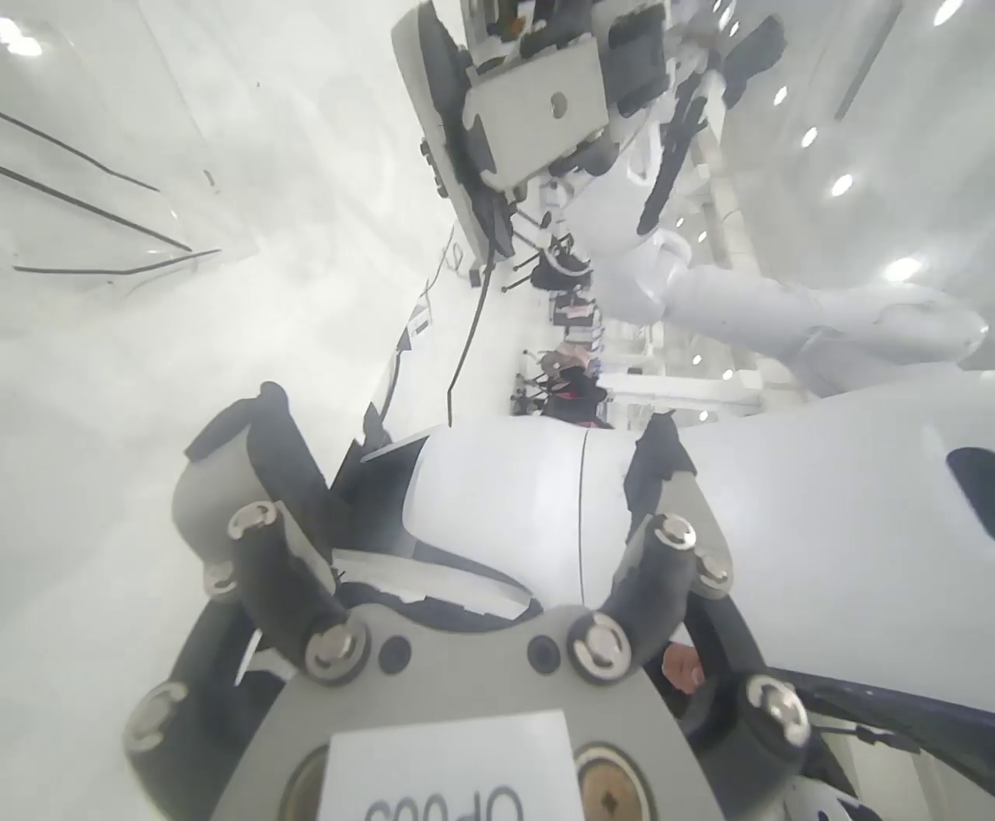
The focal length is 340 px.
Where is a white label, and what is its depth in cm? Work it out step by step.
Pixel: (506, 768)
Edge pixels: (327, 765), (574, 765)
Span in the image = 574 - 327 = 247 px
True span ~ 3.3 cm
Distance = focal length * true span / span in the image = 340 * 3.3 / 247 = 4.5 cm
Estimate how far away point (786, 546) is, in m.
0.271
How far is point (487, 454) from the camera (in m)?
0.386
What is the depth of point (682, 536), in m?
0.076
